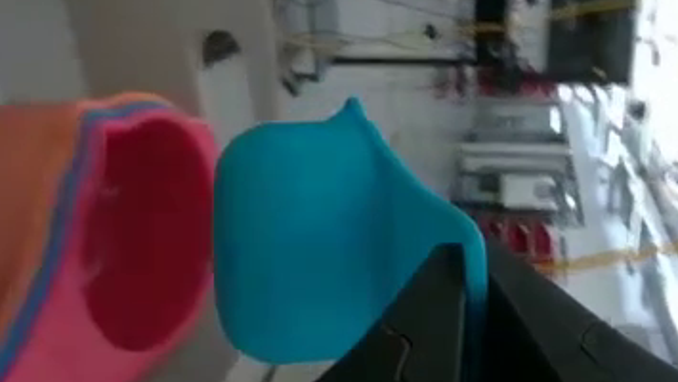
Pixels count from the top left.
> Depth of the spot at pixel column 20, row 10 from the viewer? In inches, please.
around 8.5in
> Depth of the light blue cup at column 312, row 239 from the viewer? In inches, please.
around 6.0in
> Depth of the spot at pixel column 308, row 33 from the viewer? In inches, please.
around 106.6in
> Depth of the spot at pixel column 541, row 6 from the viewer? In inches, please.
around 91.2in
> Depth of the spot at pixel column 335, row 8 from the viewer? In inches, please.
around 112.8in
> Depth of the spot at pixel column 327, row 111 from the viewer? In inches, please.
around 122.8in
